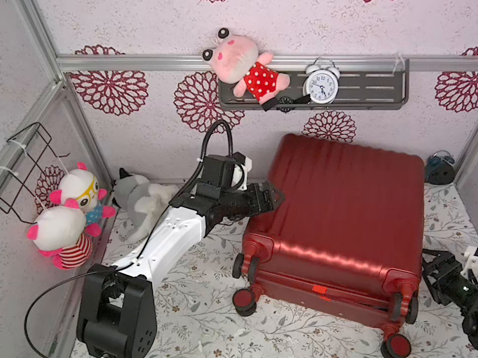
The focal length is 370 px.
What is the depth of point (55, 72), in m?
0.94
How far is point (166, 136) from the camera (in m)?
1.14
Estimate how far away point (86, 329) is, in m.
0.51
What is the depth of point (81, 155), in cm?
113.0
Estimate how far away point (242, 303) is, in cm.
91.1
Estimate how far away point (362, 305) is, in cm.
81.8
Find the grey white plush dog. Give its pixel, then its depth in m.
(134, 193), 1.076 m
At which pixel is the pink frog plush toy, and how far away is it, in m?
(240, 63), 0.849 m
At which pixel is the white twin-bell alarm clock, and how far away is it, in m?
(322, 78), 0.921 m
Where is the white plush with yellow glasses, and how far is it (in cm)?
(78, 189), 95.2 cm
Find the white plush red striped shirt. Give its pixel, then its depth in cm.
(57, 231), 86.7 cm
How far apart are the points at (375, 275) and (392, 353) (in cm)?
21.0
